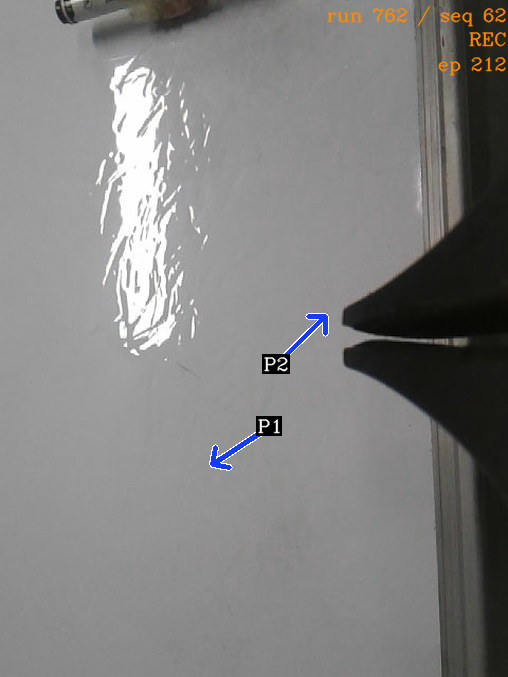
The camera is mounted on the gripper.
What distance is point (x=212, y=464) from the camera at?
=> Around 27.5 centimetres.
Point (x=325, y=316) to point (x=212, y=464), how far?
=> Around 9.7 centimetres.
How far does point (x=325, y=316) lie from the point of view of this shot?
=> Around 25.9 centimetres.
